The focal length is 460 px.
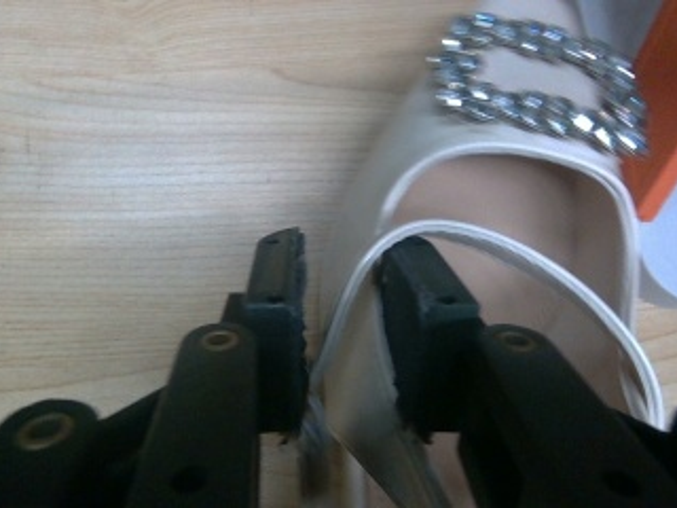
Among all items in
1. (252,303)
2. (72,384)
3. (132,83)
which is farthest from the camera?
(132,83)

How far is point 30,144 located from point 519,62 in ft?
0.53

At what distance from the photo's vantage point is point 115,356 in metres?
0.14

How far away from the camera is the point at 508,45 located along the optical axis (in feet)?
0.52

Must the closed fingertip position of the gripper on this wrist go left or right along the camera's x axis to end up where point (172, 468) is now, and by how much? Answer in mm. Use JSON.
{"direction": "left", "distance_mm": 18}

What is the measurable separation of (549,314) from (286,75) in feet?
0.39

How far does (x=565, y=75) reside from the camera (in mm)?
156

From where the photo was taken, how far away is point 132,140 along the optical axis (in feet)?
0.49

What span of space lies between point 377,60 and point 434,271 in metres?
0.11

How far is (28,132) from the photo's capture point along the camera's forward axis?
0.474 feet

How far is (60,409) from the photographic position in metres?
0.06

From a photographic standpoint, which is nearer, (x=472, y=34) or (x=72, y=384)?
(x=72, y=384)

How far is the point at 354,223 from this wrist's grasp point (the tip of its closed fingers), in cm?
2.0

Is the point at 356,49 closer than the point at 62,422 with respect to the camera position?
No

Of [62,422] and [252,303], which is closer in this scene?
[62,422]

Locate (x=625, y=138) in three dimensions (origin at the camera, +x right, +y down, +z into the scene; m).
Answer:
(0.087, -0.035, 0.147)

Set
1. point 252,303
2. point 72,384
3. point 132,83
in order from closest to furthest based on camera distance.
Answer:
point 252,303 → point 72,384 → point 132,83

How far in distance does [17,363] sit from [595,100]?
19.7 centimetres

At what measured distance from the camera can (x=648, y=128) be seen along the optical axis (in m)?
0.15

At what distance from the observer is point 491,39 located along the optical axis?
0.527ft

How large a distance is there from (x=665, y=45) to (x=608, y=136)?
0.100ft

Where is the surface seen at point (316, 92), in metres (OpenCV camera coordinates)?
(-0.008, -0.058, 0.163)

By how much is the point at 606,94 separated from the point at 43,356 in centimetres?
19.5

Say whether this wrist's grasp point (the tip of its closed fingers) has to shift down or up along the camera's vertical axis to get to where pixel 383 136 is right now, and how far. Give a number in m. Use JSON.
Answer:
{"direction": "up", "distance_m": 0.046}

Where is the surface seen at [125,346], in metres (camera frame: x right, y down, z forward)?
(-0.066, 0.029, 0.137)

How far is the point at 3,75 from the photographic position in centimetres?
14.7

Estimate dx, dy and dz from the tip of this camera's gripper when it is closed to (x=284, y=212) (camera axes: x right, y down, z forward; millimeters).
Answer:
(-18, -21, 39)
